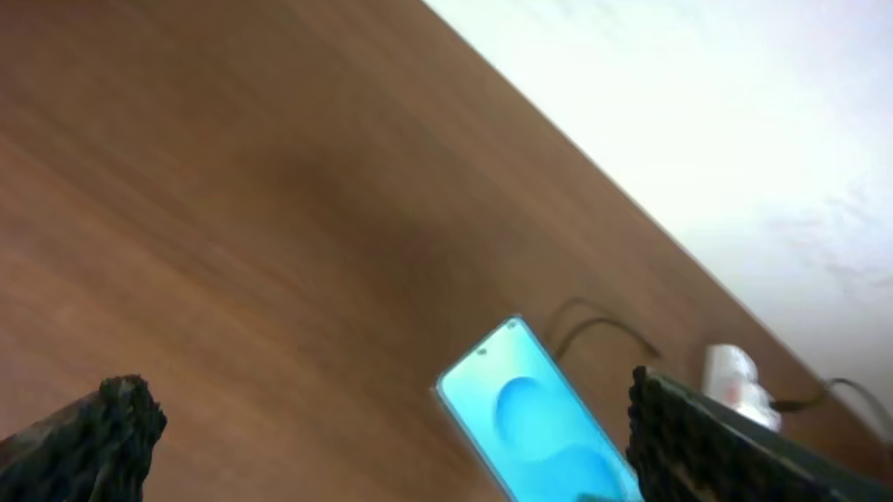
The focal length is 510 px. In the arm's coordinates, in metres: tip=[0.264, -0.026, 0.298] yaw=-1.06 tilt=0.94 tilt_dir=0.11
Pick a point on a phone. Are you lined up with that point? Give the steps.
Phone: at (554, 460)
Where the gripper would land if lowered vertically: (180, 417)
Offset right in the image ≈ 0.157 m
Offset up in the image ≈ -0.020 m
Image right, in the arm's axes = (cos(yaw), sin(yaw)) = (cos(-1.06), sin(-1.06)) = (0.489, -0.872)
Image up, in the arm's axes = (-sin(yaw), cos(yaw)) = (0.872, 0.489)
Move = offset right · image right + offset up · image up = 0.157 · (0.489, -0.872) + (-0.020) · (0.872, 0.489) = (0.059, -0.147) m
New position = tip + move = (0.264, -0.026) + (0.059, -0.147) = (0.323, -0.173) m
Length of the move = √(0.059² + (-0.147)²) = 0.158 m
Lined up (within 0.02 m)? 0.158 ≥ 0.02, so no
